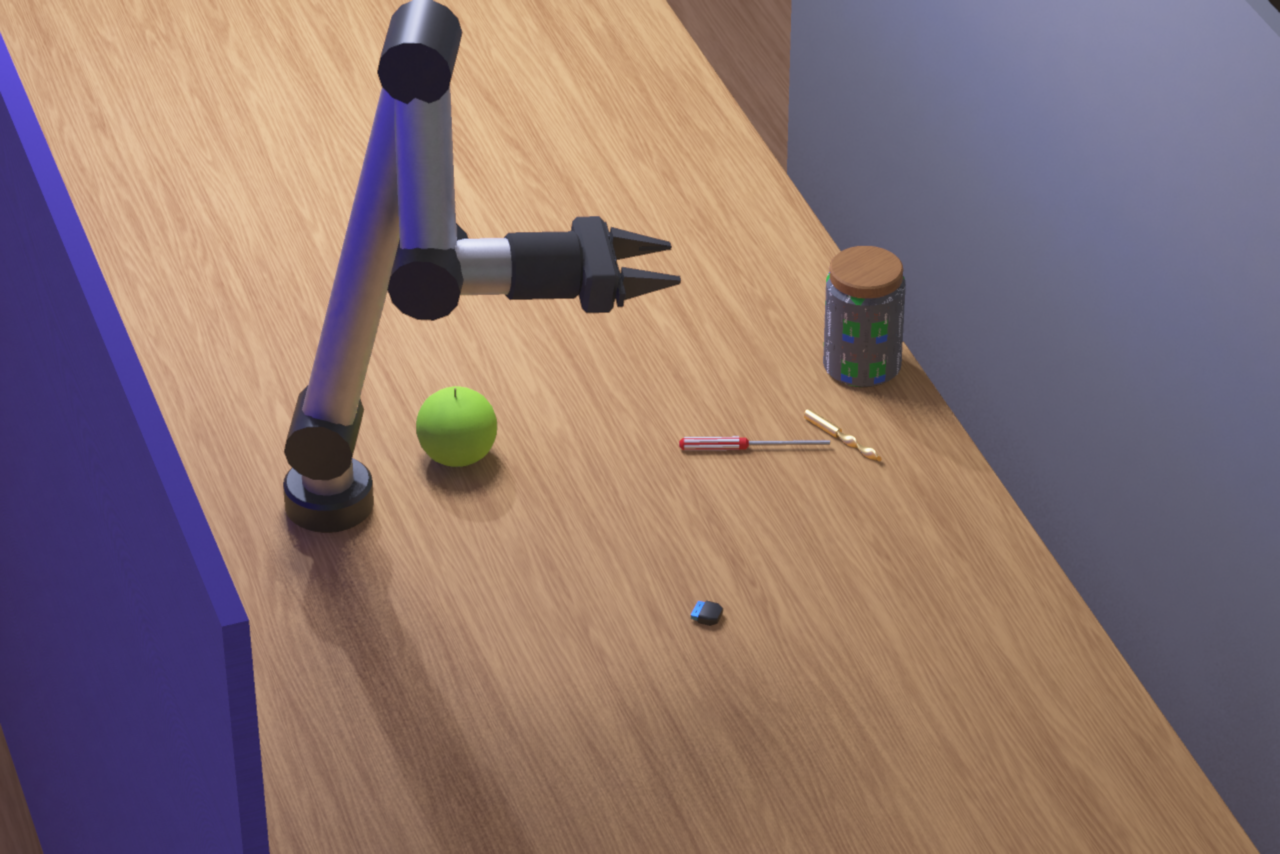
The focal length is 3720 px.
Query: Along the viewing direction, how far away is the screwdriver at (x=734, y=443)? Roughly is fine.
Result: 3.7 m
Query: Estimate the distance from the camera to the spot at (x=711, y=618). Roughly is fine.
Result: 3.5 m
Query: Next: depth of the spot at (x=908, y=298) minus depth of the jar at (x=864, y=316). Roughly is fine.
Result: 0.9 m
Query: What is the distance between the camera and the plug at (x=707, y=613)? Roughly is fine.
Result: 3.5 m
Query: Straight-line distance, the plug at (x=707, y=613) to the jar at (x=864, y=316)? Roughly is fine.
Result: 0.4 m
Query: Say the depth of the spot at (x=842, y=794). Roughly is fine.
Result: 3.3 m
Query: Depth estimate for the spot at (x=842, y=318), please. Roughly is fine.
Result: 3.7 m
